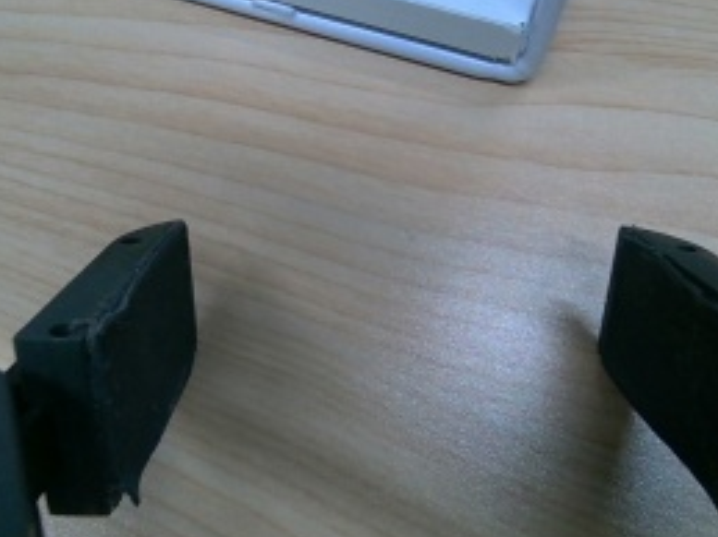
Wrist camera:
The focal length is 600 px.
From the lens, the spot at pixel column 106, row 112 is about 12.6 cm away.
Relative to the camera, the spot at pixel column 686, row 76 sits at a depth of 13.4 cm.
The direct distance between the spot at pixel column 686, row 76 and the spot at pixel column 106, row 112 works out to 12.8 cm.
The real-world distance between the spot at pixel column 456, row 45 and the spot at pixel column 123, row 23 is approximately 7.7 cm.
Comparing how far the spot at pixel column 389, row 372 and the spot at pixel column 456, row 45 are from the camera, the farther is the spot at pixel column 456, row 45.
The vector from the spot at pixel column 389, row 372 to the spot at pixel column 101, row 311 has a length of 5.2 cm.
In this image, the depth of the spot at pixel column 539, row 303 is roughly 10.9 cm.
The range from the camera to the spot at pixel column 101, row 311 is 6.5 cm.
